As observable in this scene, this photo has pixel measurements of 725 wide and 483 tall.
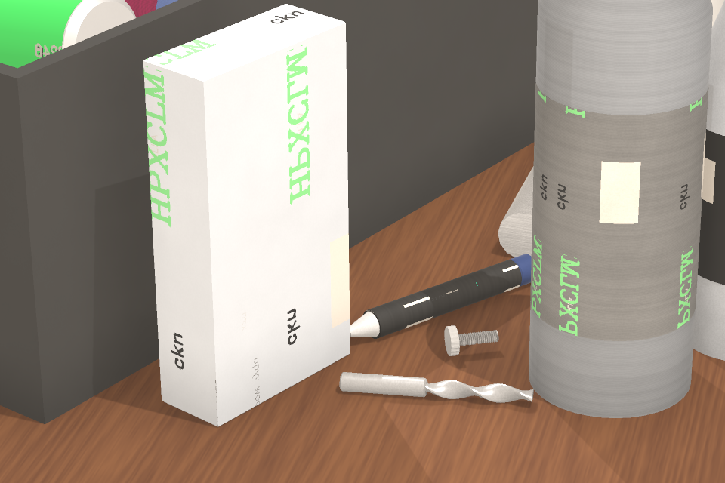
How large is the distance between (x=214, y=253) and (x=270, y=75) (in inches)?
3.21

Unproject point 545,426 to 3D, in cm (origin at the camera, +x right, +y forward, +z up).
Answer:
(8.3, 107.5, -8.4)

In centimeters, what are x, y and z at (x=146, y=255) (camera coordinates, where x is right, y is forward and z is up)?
(-10.1, 110.7, -0.7)

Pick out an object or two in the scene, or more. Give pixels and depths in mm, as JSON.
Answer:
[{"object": "bolt", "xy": [466, 339], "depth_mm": 1133}]

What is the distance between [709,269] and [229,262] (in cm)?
23.1

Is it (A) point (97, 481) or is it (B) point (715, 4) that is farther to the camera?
(B) point (715, 4)

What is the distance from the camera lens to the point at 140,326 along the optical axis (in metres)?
1.117

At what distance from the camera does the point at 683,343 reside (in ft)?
3.546

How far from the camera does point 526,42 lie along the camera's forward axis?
4.350 ft

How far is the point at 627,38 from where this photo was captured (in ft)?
3.278

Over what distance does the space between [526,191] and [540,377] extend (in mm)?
171

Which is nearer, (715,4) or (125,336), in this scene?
(125,336)

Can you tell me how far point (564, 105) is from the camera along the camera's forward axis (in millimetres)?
1025

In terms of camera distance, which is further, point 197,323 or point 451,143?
point 451,143

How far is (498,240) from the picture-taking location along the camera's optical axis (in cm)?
124.7

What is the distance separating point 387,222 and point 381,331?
129mm

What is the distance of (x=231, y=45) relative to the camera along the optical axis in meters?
1.036

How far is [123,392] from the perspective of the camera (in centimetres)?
110.6
